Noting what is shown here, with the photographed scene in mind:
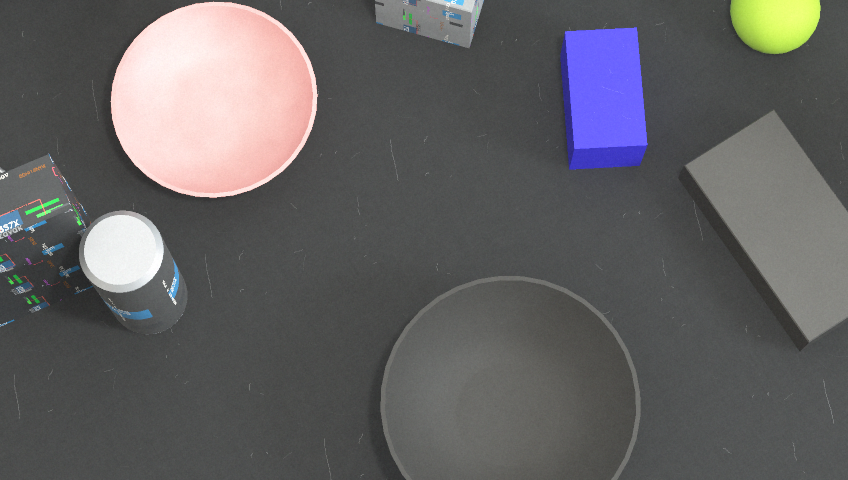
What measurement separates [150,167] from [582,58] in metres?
0.308

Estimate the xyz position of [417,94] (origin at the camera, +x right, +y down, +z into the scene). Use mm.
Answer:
(-5, -104, 1356)

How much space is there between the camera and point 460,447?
1.287 metres

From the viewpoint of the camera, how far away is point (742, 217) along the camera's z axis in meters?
1.299

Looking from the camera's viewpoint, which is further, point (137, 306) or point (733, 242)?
point (733, 242)

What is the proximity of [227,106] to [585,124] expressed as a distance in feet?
0.836

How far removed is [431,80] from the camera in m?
1.359

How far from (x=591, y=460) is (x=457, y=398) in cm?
10.1

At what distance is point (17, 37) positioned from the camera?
136.7 cm

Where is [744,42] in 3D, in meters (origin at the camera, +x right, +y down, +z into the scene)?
(0.226, -0.139, 1.346)

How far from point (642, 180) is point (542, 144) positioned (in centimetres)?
7.5

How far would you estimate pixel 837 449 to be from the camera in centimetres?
129.1

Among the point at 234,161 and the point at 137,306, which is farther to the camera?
the point at 234,161

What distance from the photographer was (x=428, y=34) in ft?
4.464

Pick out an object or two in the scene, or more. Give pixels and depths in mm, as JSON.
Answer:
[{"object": "can", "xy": [133, 271], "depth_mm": 1185}, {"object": "block", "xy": [603, 98], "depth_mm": 1304}]

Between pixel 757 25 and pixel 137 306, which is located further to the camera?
pixel 757 25

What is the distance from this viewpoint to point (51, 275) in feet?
4.121

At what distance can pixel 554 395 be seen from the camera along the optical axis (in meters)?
1.297
